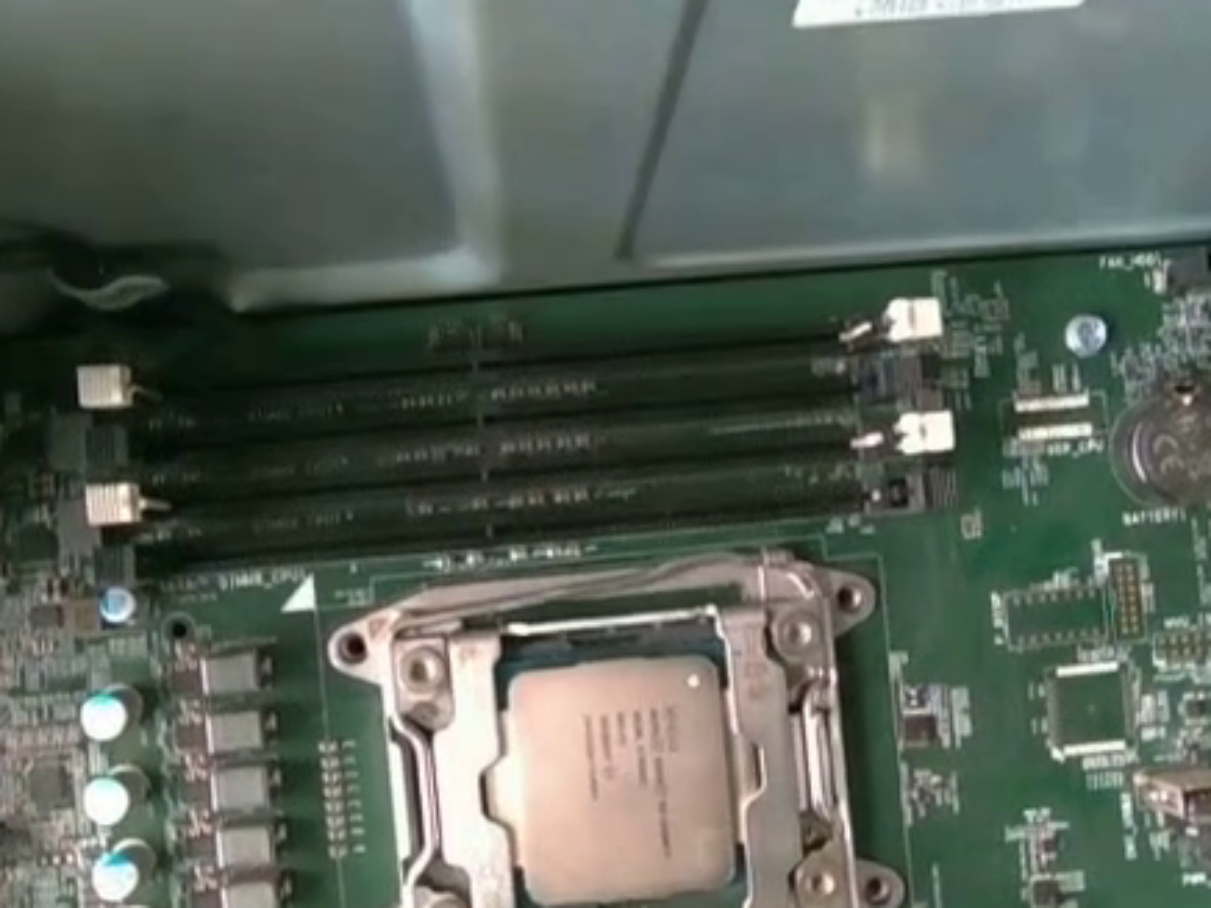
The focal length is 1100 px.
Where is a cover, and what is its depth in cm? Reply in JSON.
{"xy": [781, 673], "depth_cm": 20.2}
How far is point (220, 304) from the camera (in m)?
0.206
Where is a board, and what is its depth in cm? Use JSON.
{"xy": [1090, 673], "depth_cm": 21.3}
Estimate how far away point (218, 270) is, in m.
0.193
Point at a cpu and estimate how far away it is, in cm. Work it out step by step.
Position in the image: (634, 781)
Opposite edges: (483, 796), (729, 767)
Apparent size = sqrt((729 - 483)**2 + (796 - 767)**2) = 248 px
True size ~ 4.5 cm
Depth = focal length * true size / apparent size = 1100 * 4.5 / 248 = 20.0 cm
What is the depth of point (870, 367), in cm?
20.2
